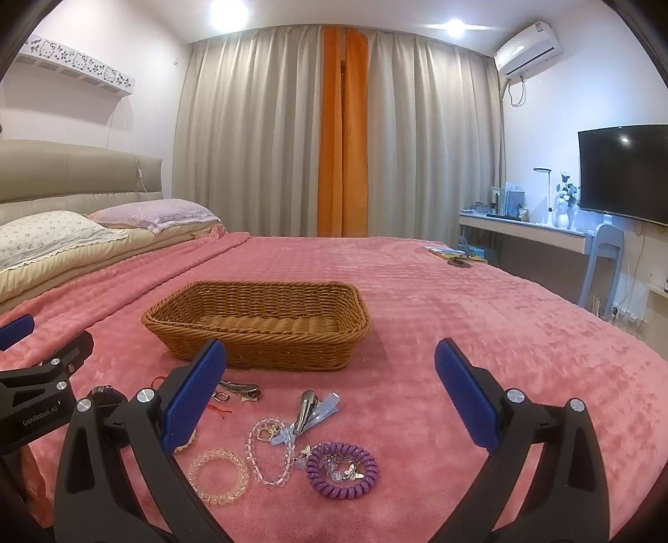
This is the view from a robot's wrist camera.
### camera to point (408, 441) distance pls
17.8 centimeters.

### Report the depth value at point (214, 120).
184.4 centimeters.

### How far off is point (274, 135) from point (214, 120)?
62.8 centimeters.

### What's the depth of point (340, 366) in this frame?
28.8 centimeters.

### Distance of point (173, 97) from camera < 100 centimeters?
No.

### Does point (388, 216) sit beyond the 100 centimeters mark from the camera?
Yes.

